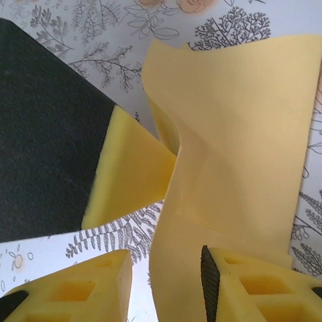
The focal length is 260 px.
[request] From the sheet at pixel (243, 134), how far is point (92, 278) in mm? Digits only.
[reply] 91
[request] Find the depth of point (264, 262). I need it in mm. Digits only.
[reply] 76
[request] ok so the sheet at pixel (243, 134) and point (9, 179), which one is further away from the camera in this shot
[reply] sheet at pixel (243, 134)
[request] closer one? point (264, 244) / point (92, 278)
[reply] point (92, 278)
[request] Not the pixel distance, the real one: how far is point (30, 31) from point (264, 262) in mm? Digits only.
[reply] 303
